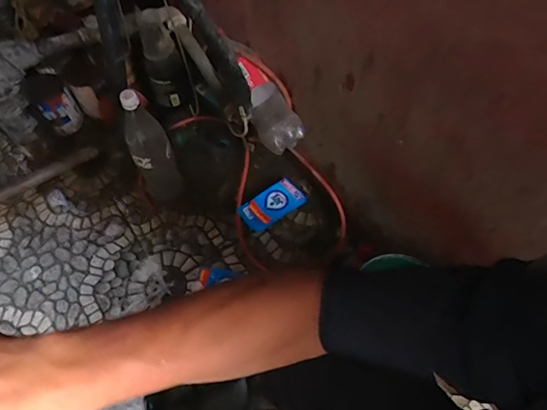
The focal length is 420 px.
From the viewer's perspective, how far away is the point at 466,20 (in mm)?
434

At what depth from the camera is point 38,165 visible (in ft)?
3.46

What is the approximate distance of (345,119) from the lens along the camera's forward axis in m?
0.76

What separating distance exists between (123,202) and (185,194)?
0.15m

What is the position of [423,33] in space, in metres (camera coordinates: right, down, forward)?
(0.181, -0.207, 0.508)

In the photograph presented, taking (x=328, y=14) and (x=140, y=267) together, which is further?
(x=140, y=267)

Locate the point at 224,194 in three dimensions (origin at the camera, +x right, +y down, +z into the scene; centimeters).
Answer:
(-12.2, -2.7, 104.7)

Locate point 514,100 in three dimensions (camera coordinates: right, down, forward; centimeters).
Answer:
(25.2, -10.9, 44.1)

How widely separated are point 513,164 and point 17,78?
92.4 cm

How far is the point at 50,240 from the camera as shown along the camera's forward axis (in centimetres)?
98.5

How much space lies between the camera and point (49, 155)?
3.485 ft

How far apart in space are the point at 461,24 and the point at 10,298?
980 mm

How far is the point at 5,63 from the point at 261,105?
52.4 centimetres

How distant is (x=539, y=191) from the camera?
48.5cm

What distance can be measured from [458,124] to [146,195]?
0.73 meters

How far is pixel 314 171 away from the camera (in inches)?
38.45

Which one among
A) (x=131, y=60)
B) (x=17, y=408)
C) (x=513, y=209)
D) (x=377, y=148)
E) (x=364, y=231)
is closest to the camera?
(x=17, y=408)

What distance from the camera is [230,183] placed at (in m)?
1.04

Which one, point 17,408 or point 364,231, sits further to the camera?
point 364,231

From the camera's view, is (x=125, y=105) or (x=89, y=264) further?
(x=89, y=264)

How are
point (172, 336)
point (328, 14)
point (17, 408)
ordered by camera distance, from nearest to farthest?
1. point (17, 408)
2. point (172, 336)
3. point (328, 14)

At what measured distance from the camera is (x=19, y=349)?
10.29 inches

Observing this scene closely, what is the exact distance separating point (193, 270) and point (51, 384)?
683mm
